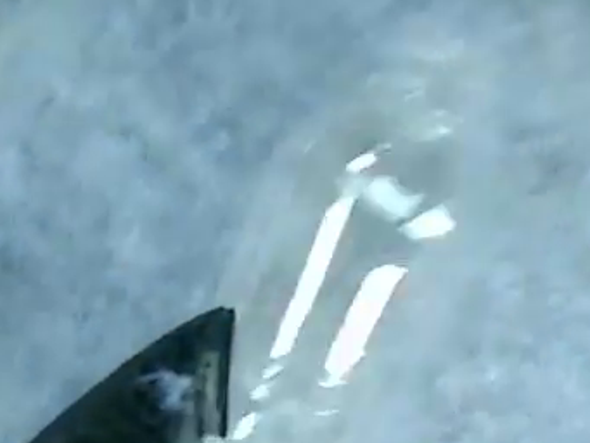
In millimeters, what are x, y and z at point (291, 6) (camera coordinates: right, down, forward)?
(-1, -39, 140)

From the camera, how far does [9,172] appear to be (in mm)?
161

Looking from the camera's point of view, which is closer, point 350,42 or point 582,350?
point 350,42

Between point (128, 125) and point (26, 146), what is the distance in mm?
22

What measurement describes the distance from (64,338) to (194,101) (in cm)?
6.6

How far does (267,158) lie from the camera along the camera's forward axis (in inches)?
6.12

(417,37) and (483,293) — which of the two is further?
(483,293)

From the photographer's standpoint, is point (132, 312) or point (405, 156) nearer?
point (405, 156)

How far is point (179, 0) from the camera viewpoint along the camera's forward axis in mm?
142

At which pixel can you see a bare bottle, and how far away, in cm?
[324, 295], 17.1 cm

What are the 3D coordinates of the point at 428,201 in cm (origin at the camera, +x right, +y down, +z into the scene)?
(2.7, -0.4, 15.8)

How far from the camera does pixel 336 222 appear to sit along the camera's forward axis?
16.2cm

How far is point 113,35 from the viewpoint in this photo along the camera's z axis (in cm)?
14.6

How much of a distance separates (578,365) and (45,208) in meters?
0.121

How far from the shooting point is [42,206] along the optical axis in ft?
0.539

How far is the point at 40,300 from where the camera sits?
0.176m

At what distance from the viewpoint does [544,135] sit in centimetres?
14.9
